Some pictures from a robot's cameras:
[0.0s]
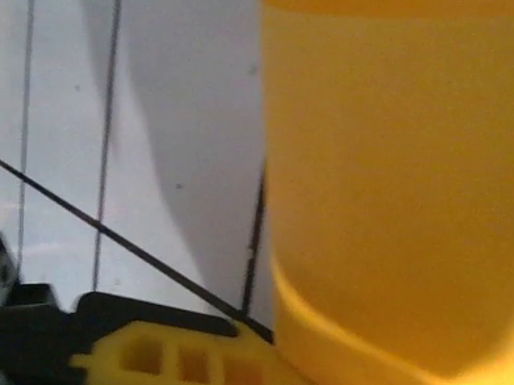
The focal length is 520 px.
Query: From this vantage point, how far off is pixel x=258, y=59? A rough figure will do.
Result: roughly 6 inches
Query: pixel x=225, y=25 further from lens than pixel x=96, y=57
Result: no
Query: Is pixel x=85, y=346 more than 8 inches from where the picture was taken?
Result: no
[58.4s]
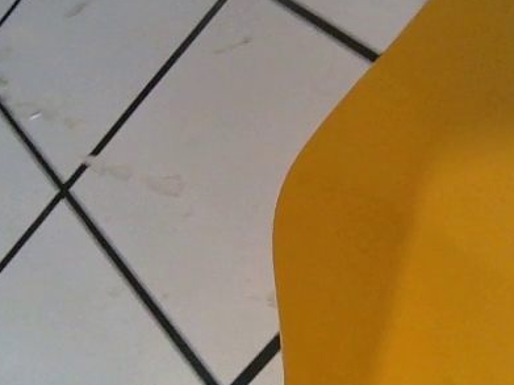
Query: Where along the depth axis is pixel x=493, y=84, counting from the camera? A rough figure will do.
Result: roughly 5 inches
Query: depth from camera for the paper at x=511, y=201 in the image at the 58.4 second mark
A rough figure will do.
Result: roughly 5 inches
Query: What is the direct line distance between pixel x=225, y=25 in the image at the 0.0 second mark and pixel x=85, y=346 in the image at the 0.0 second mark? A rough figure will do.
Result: roughly 4 inches
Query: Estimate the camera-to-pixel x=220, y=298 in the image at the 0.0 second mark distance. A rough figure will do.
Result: roughly 6 inches
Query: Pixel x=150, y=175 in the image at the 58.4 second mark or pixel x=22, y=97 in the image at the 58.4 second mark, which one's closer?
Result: pixel x=150, y=175 in the image at the 58.4 second mark
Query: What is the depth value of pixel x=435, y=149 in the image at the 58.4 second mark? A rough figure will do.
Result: roughly 5 inches
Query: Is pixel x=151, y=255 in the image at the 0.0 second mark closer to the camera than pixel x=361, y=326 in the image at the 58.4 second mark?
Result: no
